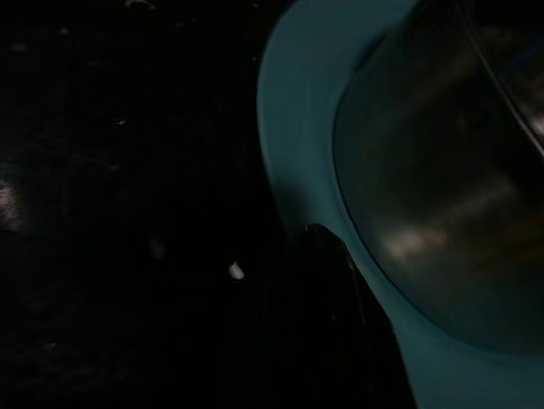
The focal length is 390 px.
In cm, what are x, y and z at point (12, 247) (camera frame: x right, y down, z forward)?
(-7.1, 1.2, 10.6)

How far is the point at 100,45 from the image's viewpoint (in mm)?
151

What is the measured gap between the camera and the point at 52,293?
0.104 metres

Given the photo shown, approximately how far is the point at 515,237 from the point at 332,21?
106 millimetres

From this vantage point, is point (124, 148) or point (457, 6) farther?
point (124, 148)

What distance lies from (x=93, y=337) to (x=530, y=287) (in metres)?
0.119

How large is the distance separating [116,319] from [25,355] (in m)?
0.022

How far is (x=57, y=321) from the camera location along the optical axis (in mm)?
102

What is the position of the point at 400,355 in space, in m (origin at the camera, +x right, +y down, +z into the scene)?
(0.023, 0.027, 0.069)

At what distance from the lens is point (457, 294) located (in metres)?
0.120

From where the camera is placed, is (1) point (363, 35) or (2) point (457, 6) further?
(1) point (363, 35)

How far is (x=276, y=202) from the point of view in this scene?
12.4 centimetres

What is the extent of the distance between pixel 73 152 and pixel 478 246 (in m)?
0.126

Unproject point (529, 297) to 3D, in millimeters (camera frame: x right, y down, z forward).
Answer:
(72, 26, 108)

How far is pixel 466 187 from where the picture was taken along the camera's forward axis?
99 mm

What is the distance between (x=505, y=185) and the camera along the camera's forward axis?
9.1cm

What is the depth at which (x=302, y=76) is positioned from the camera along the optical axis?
5.62 inches

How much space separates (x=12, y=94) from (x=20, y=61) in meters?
0.015

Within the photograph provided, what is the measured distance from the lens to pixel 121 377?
0.335 feet

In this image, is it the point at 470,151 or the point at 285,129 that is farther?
the point at 285,129

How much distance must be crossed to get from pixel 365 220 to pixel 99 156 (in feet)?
0.301
